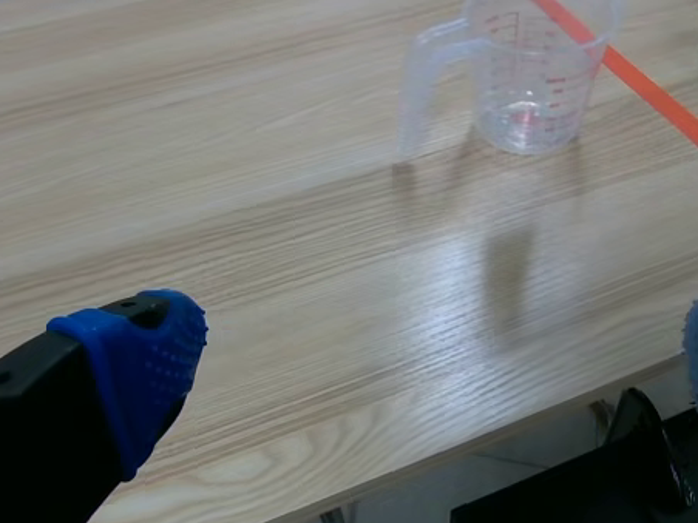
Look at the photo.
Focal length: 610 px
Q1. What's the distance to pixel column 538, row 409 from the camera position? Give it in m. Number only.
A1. 0.289

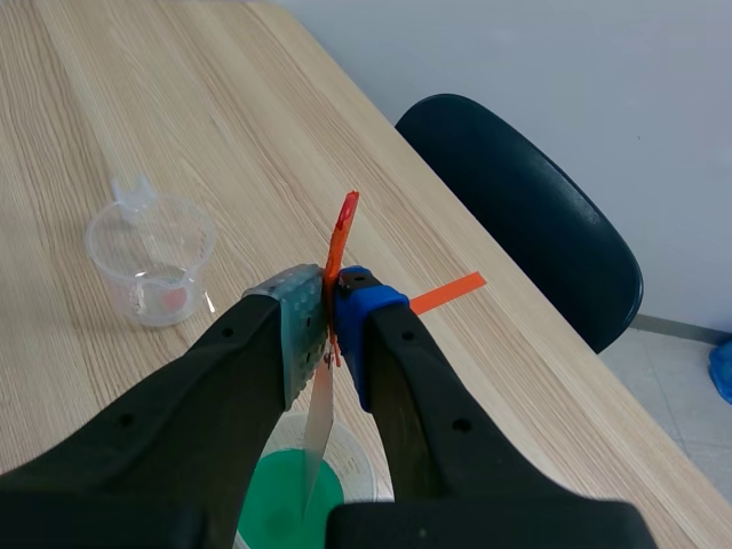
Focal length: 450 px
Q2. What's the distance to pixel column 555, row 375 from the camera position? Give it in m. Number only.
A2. 0.484

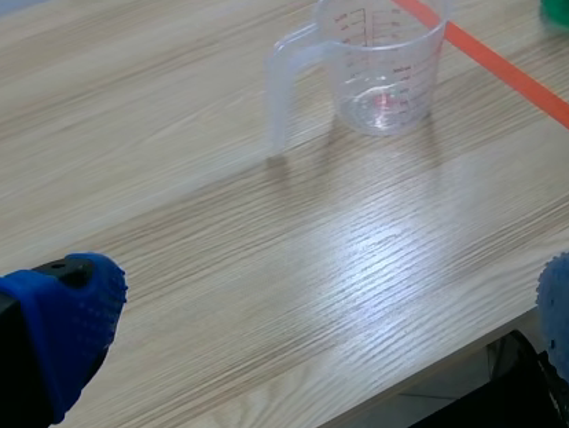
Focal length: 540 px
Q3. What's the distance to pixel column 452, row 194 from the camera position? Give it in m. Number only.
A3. 0.368

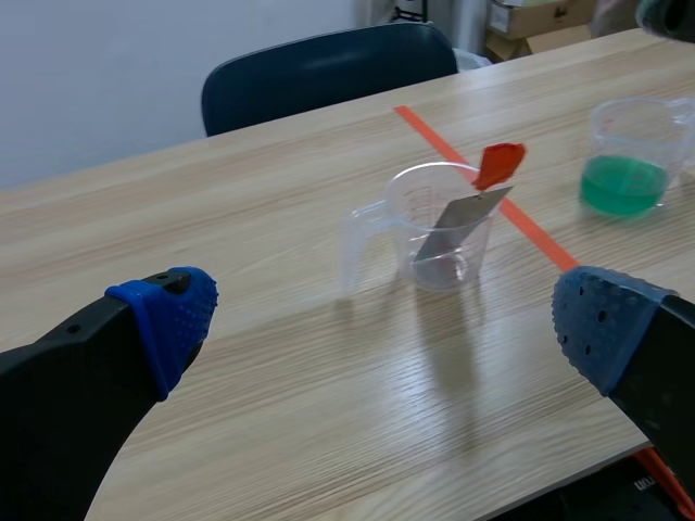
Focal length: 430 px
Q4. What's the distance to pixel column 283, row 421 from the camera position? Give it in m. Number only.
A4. 0.309

